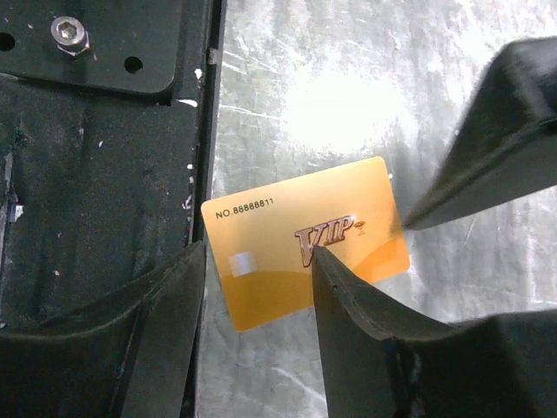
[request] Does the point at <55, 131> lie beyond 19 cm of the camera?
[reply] No
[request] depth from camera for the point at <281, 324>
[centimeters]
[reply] 16 cm
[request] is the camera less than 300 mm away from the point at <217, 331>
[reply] Yes
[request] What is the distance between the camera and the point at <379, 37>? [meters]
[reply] 0.18 m
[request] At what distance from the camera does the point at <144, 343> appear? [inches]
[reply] 3 in
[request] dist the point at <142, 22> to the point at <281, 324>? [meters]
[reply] 0.13 m
